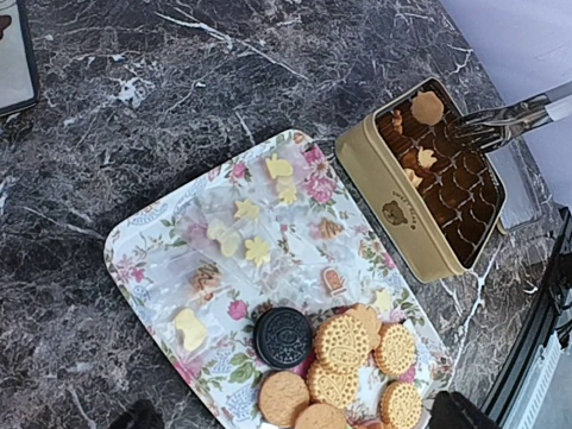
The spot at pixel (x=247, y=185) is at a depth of 32.2 centimeters.
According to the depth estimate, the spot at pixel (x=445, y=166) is 41.1 centimeters from the camera.
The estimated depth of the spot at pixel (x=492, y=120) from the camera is 33.4 centimeters.
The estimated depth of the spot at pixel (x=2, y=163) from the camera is 22.6 centimeters.
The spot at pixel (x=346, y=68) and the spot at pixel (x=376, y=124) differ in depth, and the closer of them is the spot at pixel (x=376, y=124).
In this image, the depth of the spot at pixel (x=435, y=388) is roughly 36.4 centimeters.
